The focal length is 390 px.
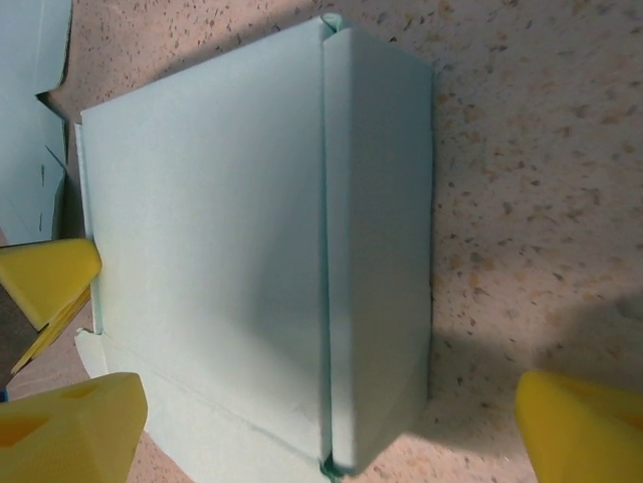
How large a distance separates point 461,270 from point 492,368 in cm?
2.9

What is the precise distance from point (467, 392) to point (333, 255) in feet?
0.212

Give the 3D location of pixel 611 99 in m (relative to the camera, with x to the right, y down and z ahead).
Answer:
(0.064, -0.032, 0.086)

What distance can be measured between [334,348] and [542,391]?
4.5 centimetres

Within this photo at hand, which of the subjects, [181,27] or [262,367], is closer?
[262,367]

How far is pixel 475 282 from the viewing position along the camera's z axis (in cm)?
11.0

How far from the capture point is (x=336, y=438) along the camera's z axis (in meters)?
0.092

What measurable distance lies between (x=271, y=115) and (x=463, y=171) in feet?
0.178

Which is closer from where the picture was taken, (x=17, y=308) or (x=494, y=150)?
(x=494, y=150)

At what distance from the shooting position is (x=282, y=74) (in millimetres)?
90

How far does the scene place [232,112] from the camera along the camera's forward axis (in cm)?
10.2

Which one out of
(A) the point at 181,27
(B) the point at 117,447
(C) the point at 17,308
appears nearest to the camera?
(B) the point at 117,447

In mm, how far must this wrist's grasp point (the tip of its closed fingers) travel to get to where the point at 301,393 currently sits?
7

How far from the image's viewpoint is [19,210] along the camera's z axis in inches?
15.42

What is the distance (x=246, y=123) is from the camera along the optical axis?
0.099 metres

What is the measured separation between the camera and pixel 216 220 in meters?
0.112

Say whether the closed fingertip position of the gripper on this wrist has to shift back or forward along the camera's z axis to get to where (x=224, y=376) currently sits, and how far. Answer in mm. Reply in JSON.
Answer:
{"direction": "forward", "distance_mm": 25}

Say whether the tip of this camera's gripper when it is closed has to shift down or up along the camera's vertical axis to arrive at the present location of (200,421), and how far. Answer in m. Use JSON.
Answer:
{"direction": "down", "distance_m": 0.024}

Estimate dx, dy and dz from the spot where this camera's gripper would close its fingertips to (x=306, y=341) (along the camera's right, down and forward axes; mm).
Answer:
(-5, -12, 0)

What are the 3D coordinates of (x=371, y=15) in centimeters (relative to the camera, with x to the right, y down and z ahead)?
(1.5, -7.1, 12.1)

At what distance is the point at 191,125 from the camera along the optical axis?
116 mm

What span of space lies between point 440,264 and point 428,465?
67mm

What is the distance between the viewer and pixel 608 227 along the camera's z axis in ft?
0.292

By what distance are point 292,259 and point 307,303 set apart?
0.036 ft

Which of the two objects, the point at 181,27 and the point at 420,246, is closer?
the point at 420,246

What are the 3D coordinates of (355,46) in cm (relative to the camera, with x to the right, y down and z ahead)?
(0.7, -4.1, 8.2)

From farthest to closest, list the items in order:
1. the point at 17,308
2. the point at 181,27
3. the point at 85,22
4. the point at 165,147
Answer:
the point at 85,22, the point at 181,27, the point at 17,308, the point at 165,147
